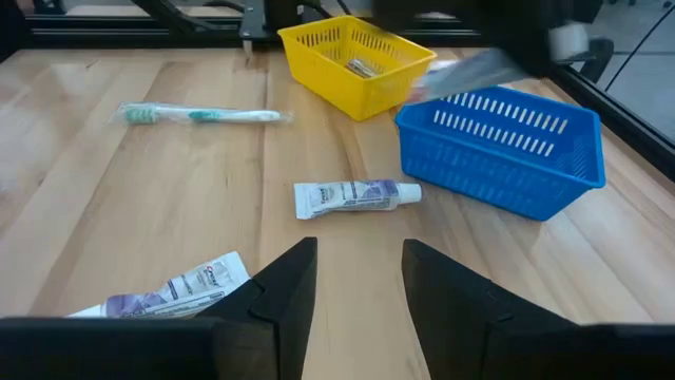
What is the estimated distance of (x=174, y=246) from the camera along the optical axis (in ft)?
0.800

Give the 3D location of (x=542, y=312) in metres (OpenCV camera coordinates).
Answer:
(0.038, 0.022, 0.062)

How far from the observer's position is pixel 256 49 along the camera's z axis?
19.13 inches

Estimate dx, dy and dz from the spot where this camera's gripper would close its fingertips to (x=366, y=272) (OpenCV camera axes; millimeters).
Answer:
(11, 38, 127)

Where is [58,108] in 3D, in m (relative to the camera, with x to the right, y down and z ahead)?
(-0.293, -0.088, 0.360)

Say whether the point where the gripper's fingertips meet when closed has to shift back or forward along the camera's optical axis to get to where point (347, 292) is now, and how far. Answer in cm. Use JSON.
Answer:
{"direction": "forward", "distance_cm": 11.6}

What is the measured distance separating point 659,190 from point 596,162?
0.424 feet

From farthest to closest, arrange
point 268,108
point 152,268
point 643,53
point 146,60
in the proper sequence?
point 643,53 → point 146,60 → point 268,108 → point 152,268

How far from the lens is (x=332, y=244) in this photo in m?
0.252

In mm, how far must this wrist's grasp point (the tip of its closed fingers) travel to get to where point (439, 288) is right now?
34

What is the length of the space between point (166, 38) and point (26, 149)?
24.0 centimetres

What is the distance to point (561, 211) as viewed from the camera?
0.938 feet

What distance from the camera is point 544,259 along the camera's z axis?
25.1 centimetres

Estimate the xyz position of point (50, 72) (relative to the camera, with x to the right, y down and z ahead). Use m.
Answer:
(-0.348, -0.145, 0.415)

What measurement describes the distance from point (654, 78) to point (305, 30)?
3.106 m

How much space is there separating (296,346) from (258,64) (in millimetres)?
438

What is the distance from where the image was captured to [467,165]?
269mm

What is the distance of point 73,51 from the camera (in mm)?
458

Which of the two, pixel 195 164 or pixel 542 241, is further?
pixel 195 164

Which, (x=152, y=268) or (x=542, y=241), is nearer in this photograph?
(x=152, y=268)

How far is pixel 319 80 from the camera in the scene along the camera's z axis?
1.245 feet

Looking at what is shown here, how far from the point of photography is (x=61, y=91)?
0.384 m

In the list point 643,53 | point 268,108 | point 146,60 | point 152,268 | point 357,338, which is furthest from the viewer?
point 643,53

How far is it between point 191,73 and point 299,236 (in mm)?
293

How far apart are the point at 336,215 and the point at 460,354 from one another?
20.4 cm

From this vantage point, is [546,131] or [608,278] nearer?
[608,278]

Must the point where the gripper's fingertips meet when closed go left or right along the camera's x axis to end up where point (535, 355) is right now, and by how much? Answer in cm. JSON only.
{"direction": "right", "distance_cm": 1.8}
